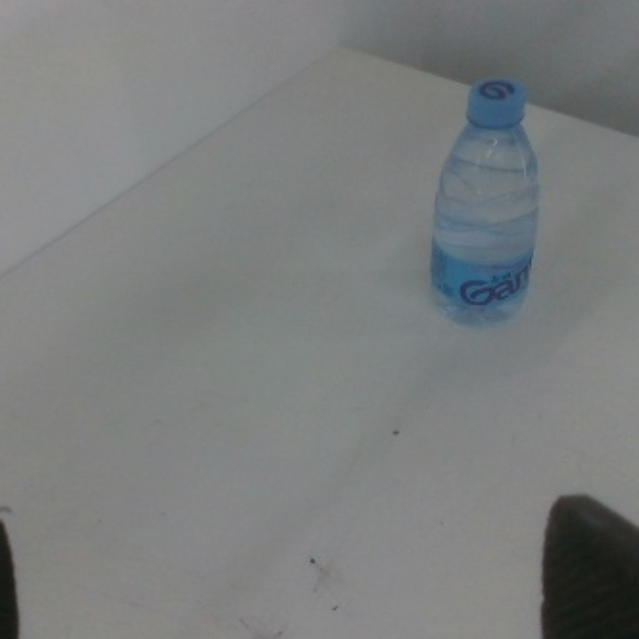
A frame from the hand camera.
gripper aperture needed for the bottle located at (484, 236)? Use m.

Approximately 0.058 m.

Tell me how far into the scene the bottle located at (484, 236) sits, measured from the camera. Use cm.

Approximately 52.4 cm.

